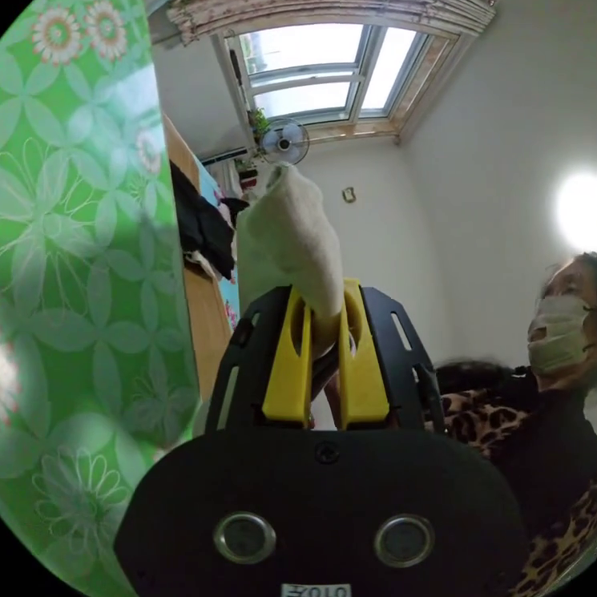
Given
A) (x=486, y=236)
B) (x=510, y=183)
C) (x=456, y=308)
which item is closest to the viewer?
(x=510, y=183)

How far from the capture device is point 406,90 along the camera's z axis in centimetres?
221.5

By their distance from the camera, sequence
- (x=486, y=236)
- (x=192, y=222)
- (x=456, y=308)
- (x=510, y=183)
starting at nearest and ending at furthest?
(x=192, y=222) → (x=510, y=183) → (x=486, y=236) → (x=456, y=308)

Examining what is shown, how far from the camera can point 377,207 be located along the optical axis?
332.1 cm

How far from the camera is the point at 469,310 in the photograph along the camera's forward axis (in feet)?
9.55

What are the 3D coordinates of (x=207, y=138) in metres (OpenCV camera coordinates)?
(-1.222, -2.007, 2.303)

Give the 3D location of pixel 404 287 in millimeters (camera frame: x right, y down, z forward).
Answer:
(1704, -164, 3376)

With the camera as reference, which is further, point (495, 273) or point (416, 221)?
point (416, 221)

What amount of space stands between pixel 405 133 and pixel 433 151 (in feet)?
2.57

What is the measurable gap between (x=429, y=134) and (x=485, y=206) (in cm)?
146.6

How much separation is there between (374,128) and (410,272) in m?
2.60

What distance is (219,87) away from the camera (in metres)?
1.65

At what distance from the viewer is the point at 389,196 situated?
10.842 ft

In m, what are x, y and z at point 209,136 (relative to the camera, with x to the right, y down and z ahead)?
(-1.188, -2.022, 2.293)

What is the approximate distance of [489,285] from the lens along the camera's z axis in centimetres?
241.6

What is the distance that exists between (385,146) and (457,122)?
1.51 m

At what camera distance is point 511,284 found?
2021mm

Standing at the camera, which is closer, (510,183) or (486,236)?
(510,183)

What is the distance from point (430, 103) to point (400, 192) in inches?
62.76

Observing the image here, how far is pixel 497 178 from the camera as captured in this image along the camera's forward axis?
1.74m

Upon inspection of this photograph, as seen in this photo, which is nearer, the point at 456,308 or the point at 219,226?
the point at 219,226

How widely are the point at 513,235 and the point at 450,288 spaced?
155.3cm

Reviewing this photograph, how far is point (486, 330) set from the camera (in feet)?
8.63
